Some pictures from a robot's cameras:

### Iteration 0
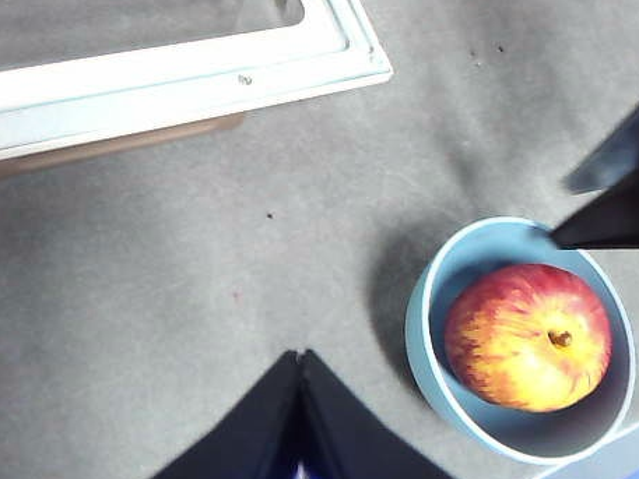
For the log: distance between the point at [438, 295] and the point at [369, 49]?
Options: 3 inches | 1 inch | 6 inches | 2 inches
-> 6 inches
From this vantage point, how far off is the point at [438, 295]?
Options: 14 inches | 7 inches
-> 14 inches

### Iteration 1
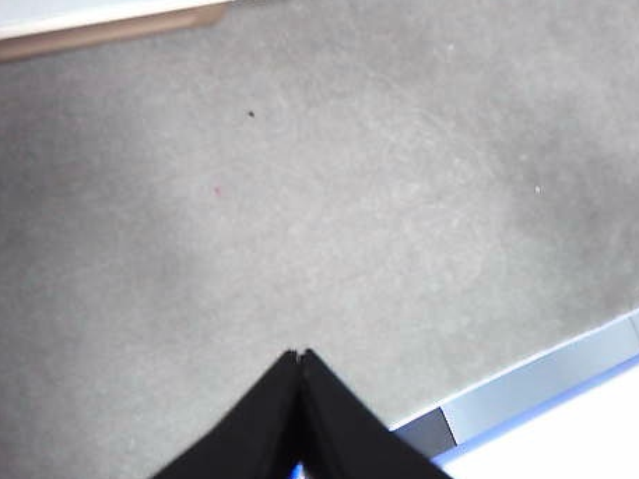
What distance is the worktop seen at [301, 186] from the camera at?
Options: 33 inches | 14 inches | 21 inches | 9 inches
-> 14 inches

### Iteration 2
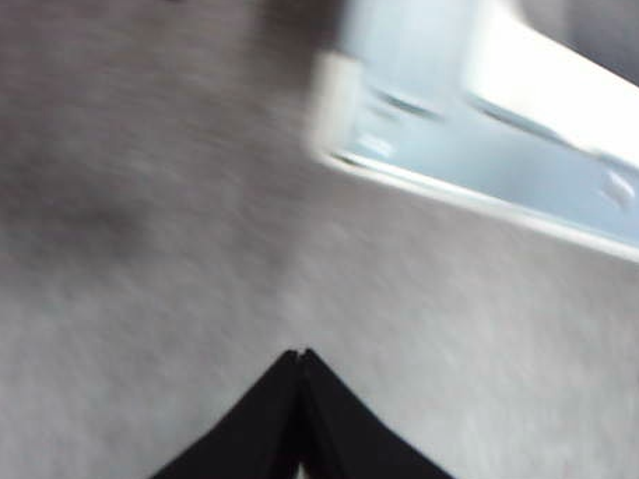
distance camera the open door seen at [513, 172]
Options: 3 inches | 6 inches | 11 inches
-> 6 inches
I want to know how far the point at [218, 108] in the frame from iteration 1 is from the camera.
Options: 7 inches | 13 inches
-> 13 inches
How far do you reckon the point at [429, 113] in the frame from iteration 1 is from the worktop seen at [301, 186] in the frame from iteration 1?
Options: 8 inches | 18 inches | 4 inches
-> 4 inches

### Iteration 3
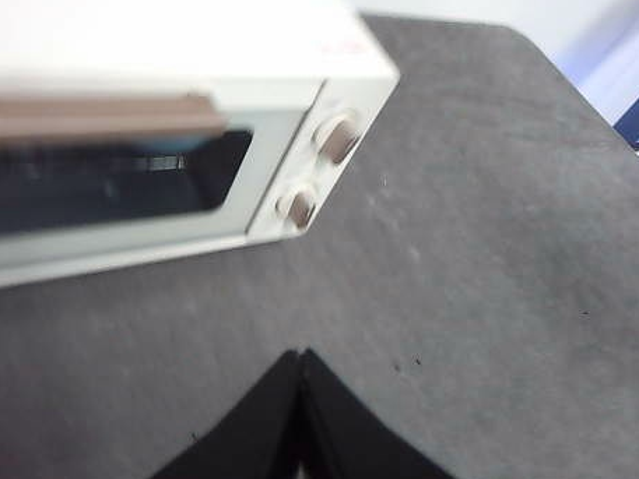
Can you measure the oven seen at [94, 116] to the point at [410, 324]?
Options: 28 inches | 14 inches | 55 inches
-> 14 inches

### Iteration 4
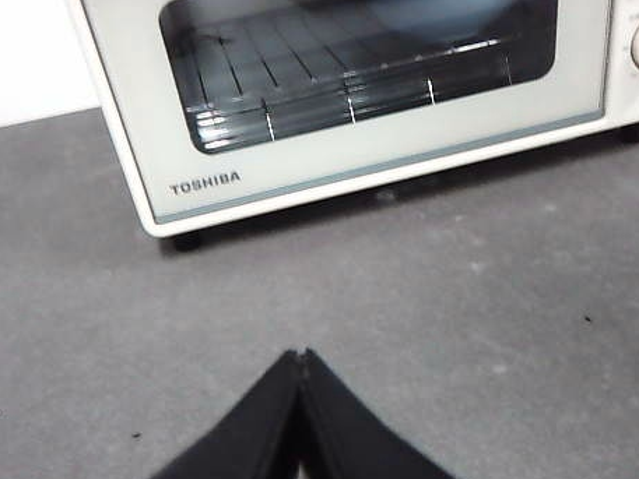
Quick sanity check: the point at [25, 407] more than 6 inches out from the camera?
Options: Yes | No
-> Yes
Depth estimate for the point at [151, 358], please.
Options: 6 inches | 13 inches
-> 13 inches
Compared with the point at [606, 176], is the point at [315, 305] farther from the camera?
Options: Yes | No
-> No
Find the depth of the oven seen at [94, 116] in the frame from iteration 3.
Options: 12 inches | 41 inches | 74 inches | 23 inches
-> 12 inches
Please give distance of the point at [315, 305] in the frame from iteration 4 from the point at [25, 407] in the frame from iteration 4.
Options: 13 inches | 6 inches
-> 6 inches
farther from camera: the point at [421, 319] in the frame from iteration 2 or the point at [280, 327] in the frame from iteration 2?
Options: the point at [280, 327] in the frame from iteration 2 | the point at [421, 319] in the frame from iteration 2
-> the point at [421, 319] in the frame from iteration 2
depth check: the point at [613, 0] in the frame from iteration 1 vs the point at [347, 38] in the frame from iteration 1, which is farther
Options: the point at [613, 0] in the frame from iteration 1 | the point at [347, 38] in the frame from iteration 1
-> the point at [613, 0] in the frame from iteration 1
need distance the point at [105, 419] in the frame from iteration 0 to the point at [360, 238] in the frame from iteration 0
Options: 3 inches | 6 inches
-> 6 inches
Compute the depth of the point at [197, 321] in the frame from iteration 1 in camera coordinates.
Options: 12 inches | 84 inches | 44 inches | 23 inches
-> 12 inches
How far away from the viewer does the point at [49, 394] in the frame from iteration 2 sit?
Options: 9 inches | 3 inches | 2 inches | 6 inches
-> 6 inches
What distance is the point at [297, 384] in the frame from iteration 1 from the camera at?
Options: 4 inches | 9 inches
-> 4 inches
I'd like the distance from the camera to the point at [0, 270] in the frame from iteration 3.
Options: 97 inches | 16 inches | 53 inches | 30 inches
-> 16 inches
